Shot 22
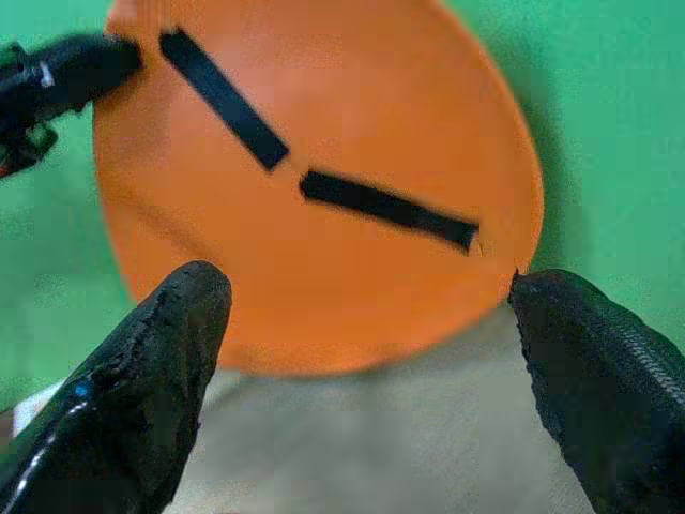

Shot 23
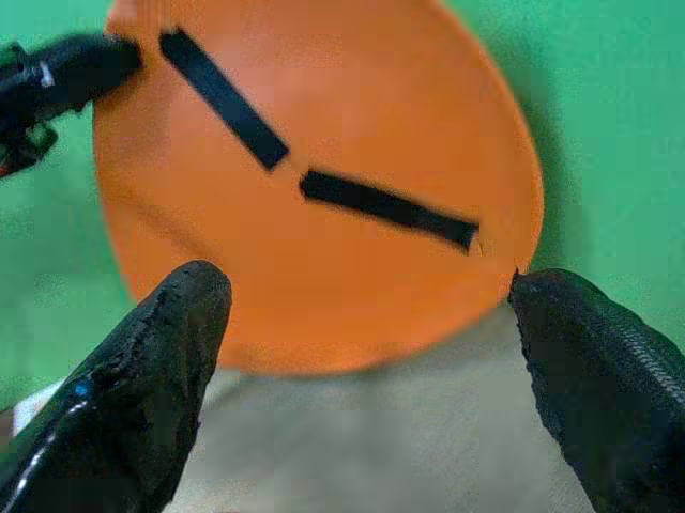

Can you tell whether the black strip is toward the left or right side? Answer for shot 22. left
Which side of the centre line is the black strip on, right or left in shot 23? left
